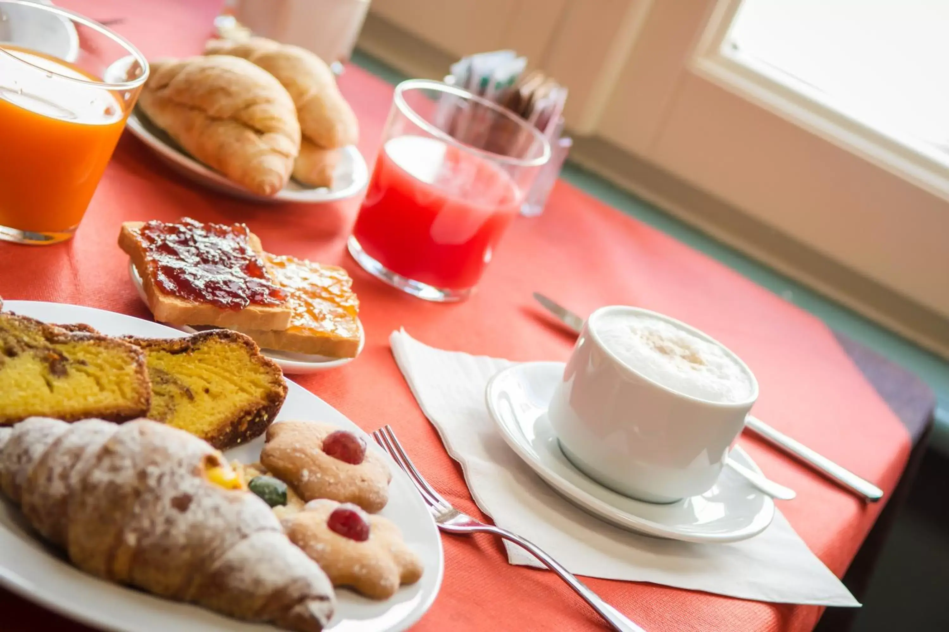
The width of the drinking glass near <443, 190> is 8.2 centimeters.
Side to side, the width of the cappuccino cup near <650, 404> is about 8.2 centimeters.
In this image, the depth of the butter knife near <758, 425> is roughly 81.4 centimeters.
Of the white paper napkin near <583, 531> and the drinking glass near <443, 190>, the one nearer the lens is the white paper napkin.
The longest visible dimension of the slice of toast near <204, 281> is 8.2 centimeters.
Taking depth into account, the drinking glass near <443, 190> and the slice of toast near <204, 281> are 18.1 centimeters apart.
